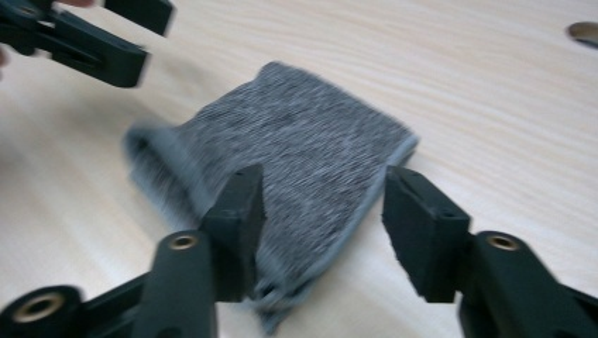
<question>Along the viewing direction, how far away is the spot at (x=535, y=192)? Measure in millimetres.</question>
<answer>roughly 190 millimeters</answer>
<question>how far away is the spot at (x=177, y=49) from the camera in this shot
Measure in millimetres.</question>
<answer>roughly 309 millimeters</answer>
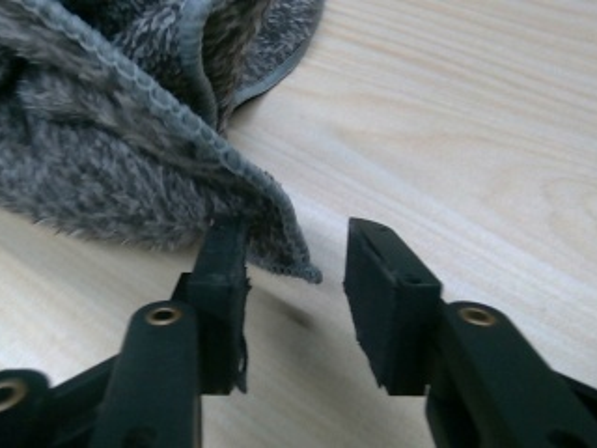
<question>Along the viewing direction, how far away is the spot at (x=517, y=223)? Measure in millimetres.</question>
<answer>roughly 145 millimeters</answer>
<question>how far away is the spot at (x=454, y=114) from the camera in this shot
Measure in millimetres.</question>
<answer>roughly 167 millimeters</answer>
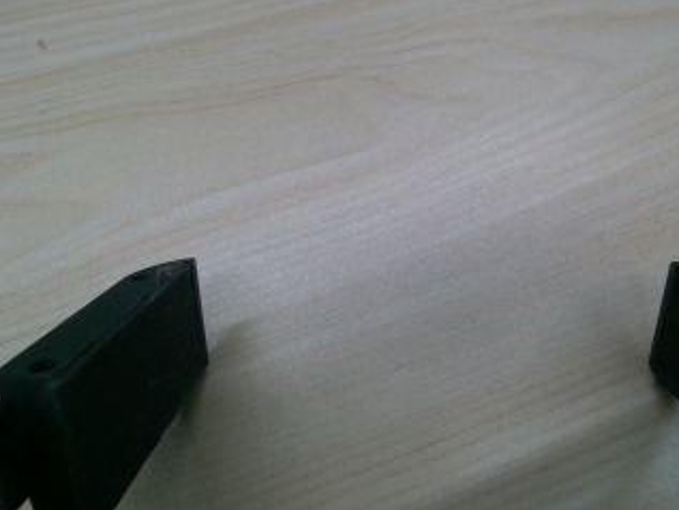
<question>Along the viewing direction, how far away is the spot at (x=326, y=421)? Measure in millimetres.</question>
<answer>roughly 95 millimeters</answer>
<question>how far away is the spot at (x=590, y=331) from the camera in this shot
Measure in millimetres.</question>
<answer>roughly 96 millimeters</answer>
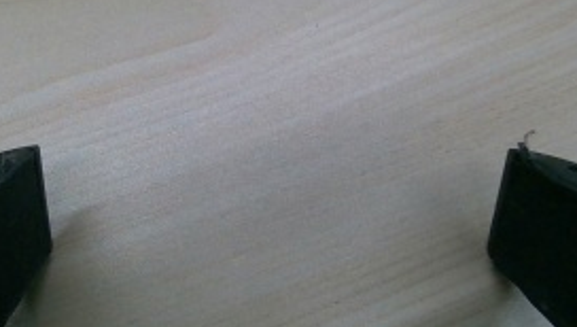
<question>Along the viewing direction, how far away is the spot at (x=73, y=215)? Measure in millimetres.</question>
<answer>roughly 98 millimeters</answer>
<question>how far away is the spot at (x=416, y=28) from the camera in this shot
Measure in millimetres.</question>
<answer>roughly 128 millimeters</answer>
